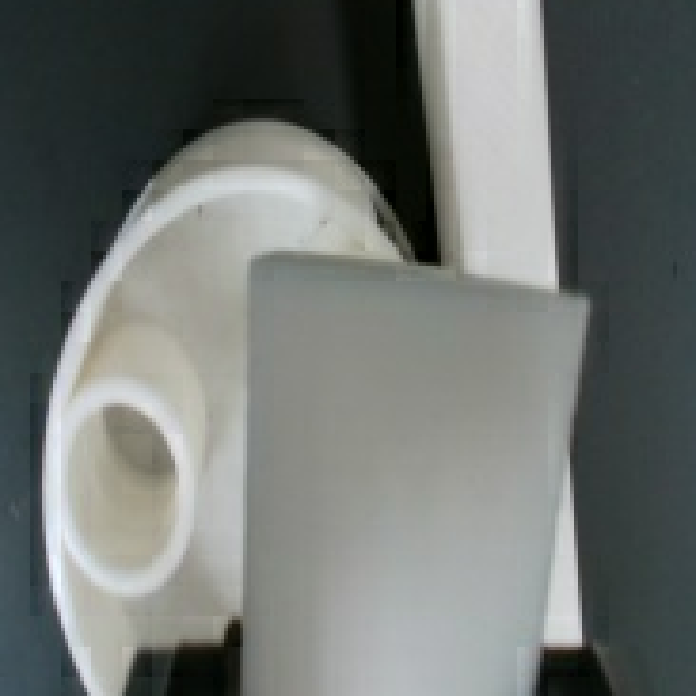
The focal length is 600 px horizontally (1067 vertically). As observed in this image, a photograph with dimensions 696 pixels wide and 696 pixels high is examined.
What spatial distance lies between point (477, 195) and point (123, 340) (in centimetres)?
8.4

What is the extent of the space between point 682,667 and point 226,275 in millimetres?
167

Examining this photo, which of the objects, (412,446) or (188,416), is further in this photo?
(188,416)

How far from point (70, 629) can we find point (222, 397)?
4.8 centimetres

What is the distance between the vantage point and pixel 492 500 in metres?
0.08

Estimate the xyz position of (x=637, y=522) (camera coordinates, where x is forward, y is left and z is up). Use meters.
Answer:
(0.189, -0.090, -0.031)

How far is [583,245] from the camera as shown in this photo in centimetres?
16.7

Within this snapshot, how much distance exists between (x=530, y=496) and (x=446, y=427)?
12 mm

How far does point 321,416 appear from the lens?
76 mm

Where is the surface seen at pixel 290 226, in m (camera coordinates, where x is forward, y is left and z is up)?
(0.151, 0.014, 0.017)

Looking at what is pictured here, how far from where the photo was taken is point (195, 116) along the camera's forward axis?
15.0 cm

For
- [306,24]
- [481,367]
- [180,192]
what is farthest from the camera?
[306,24]

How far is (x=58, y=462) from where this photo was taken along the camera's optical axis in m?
0.14

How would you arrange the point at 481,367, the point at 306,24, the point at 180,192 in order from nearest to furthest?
1. the point at 481,367
2. the point at 180,192
3. the point at 306,24

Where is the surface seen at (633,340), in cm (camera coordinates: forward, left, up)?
(17.5, -8.2, 0.1)

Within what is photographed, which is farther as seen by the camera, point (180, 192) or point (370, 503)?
point (180, 192)

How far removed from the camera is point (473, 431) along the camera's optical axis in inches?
3.04

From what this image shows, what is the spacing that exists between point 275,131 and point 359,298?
8.1cm

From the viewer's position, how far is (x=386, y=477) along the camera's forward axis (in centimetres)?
7.7

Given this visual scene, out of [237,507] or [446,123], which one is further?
[237,507]

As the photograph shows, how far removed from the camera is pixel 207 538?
166 millimetres

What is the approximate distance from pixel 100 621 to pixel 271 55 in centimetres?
9.0

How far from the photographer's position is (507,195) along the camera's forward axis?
0.13 metres
